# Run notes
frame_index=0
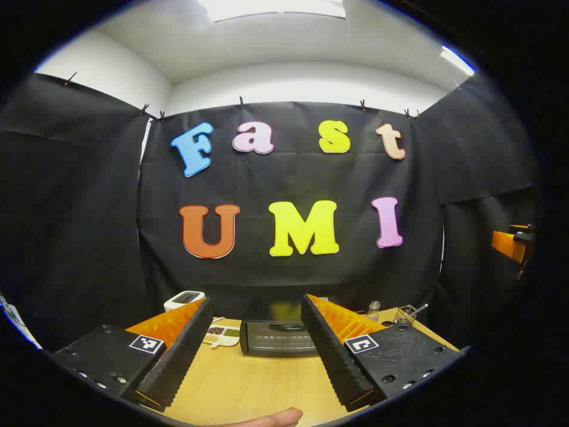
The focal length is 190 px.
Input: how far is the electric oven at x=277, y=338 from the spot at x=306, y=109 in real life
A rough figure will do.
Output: 48 inches
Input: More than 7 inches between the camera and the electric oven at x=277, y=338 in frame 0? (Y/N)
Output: Y
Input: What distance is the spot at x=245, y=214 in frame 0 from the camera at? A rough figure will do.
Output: 34 inches
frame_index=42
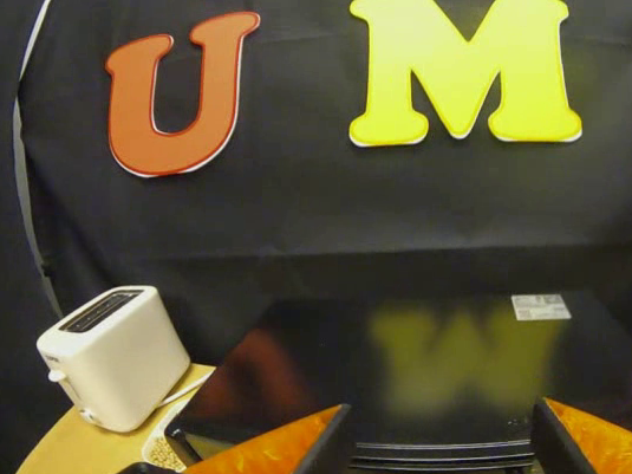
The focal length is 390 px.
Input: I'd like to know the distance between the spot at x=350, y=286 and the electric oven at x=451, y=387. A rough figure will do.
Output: 14 inches
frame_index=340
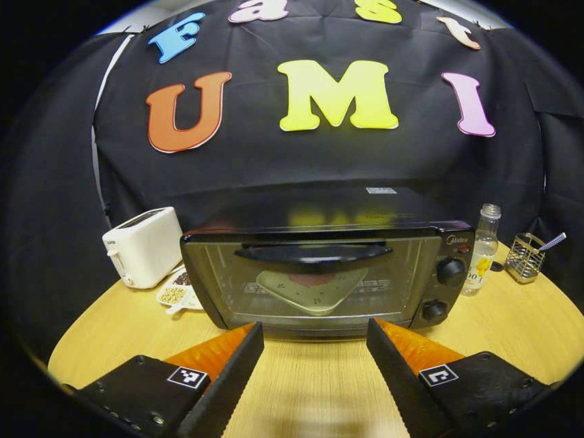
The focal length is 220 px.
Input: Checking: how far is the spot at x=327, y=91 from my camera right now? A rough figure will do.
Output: 20 inches
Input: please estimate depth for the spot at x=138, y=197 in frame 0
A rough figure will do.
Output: 32 inches
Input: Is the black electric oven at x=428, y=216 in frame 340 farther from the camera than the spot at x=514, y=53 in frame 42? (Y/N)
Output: N
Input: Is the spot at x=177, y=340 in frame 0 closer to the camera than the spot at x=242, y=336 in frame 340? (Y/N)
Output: Y
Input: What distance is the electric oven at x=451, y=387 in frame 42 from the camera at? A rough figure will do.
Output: 8 inches
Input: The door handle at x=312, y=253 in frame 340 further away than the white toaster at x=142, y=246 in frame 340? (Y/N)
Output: N
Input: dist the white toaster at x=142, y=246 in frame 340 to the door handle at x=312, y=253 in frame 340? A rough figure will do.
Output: 16 inches
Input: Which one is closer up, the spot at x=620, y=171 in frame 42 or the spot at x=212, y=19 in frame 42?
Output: the spot at x=620, y=171 in frame 42
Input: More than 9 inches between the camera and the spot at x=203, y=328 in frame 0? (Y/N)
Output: N
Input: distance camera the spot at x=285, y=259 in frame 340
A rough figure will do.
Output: 7 inches
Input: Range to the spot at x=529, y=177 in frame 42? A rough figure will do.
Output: 17 inches
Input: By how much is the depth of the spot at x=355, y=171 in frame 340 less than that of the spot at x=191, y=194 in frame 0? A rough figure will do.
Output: 12 inches
